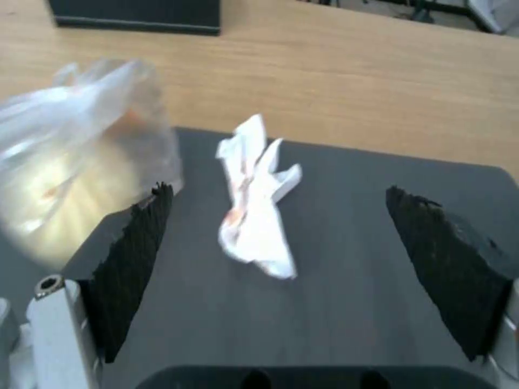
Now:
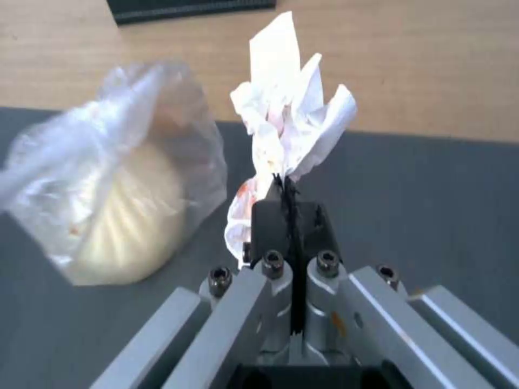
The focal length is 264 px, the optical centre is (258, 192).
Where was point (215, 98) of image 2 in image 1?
[165, 105]
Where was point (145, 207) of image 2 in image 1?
[107, 187]
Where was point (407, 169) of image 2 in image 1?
[328, 170]
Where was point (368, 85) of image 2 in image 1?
[297, 106]
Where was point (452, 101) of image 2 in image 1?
[358, 123]
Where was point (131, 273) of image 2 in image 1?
hidden
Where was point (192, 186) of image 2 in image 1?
[150, 174]
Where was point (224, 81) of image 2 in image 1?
[174, 90]
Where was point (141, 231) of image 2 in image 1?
[101, 212]
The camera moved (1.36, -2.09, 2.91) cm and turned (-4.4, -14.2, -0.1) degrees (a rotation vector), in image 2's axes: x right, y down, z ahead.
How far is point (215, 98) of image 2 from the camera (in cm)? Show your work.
Same point in image 1: (165, 105)
Lens distortion: small, but non-square pixels can throw off triangulation
Depth by eye ≈ 24.7 cm
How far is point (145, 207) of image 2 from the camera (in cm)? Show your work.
Same point in image 1: (107, 187)
Lens distortion: small
With the camera's turn undone = (107, 187) rotated by (4.4, 14.2, 0.1) degrees = (184, 168)
Parallax in x = 184 − 145 = 39 px
Pixels from centre = 184 − 258 = -74 px
Depth = (focal length × move right − pixels from centre × move ahead) / parallax = (264 × 1.36 − (-74) × 2.91) / 39 = (359.04 − (-215.34)) / 39 = 574.38 / 39 = 14.7 cm
